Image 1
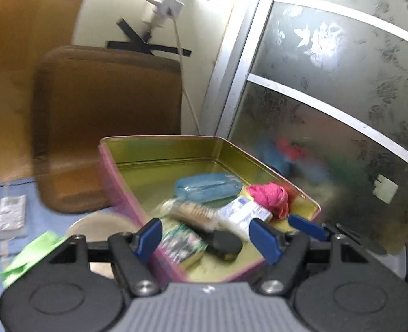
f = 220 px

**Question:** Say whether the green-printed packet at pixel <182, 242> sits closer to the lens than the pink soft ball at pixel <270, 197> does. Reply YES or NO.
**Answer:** YES

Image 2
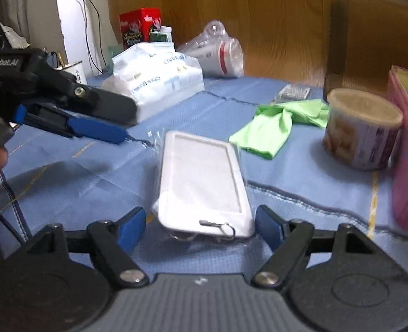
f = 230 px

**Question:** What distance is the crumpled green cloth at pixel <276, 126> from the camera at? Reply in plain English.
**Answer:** Relative to the camera, the crumpled green cloth at pixel <276, 126> sits at a depth of 235 millimetres.

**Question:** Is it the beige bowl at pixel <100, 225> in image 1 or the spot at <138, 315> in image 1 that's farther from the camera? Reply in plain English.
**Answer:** In terms of distance to the camera, between the beige bowl at pixel <100, 225> in image 1 and the spot at <138, 315> in image 1 the larger belongs to the beige bowl at pixel <100, 225> in image 1.

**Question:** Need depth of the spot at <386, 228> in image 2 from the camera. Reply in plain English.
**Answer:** The camera's distance to the spot at <386, 228> in image 2 comes out to 125 millimetres.

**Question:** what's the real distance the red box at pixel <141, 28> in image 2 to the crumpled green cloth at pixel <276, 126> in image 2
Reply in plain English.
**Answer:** The distance separating the red box at pixel <141, 28> in image 2 and the crumpled green cloth at pixel <276, 126> in image 2 is roughly 425 millimetres.

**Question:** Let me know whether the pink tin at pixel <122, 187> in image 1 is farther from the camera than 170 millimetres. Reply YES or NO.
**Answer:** YES

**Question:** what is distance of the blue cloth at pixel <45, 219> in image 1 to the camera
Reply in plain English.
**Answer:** From the lens, the blue cloth at pixel <45, 219> in image 1 is about 239 millimetres away.

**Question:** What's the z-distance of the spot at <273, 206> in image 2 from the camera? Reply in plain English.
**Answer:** Seen from the camera, the spot at <273, 206> in image 2 lies at a depth of 160 millimetres.

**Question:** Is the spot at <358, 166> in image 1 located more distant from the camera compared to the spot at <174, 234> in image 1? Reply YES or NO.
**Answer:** YES

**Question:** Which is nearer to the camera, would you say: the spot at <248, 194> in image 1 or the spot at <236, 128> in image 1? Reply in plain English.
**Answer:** Weighing the spot at <248, 194> in image 1 against the spot at <236, 128> in image 1 for camera distance, the nearer is the spot at <248, 194> in image 1.

